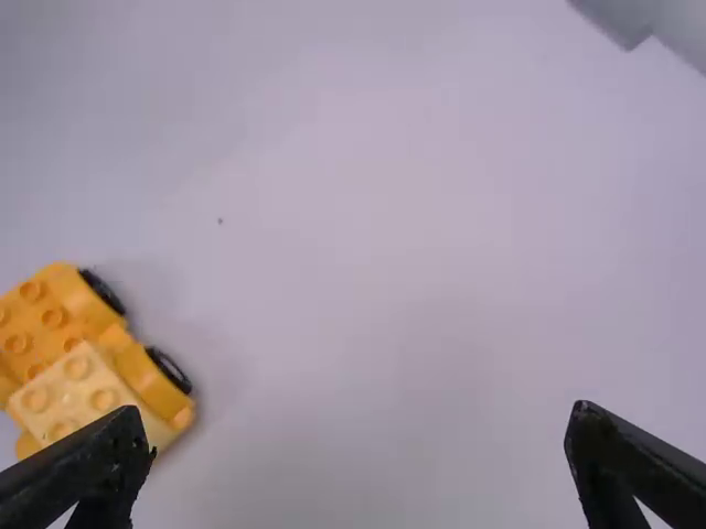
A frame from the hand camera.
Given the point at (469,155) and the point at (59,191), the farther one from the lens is the point at (469,155).
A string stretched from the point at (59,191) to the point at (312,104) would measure 14.5 cm.
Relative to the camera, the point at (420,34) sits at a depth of 28.9 cm.
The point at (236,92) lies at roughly 25.4 cm from the camera.
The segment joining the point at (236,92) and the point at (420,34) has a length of 13.1 cm.
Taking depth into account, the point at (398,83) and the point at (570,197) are 12.7 cm apart.
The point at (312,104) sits 25.8 cm from the camera.
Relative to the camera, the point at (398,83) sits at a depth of 27.2 cm.
